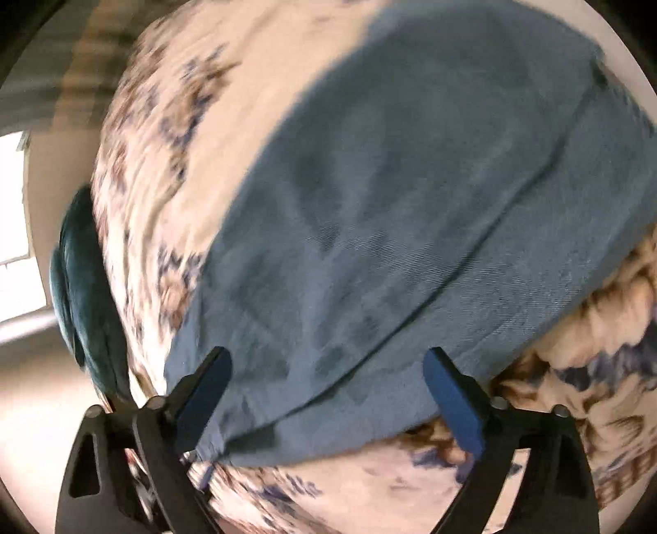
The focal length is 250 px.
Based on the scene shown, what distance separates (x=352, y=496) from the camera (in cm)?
21.6

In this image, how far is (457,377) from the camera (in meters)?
0.08

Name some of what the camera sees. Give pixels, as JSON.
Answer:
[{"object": "pants", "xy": [390, 214]}, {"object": "dark teal cushion", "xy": [82, 296]}, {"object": "bedspread", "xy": [173, 173]}]

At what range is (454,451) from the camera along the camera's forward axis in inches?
6.17

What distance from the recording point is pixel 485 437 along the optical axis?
0.167 ft

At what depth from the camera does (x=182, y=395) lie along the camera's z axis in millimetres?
75

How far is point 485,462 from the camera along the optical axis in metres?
0.04
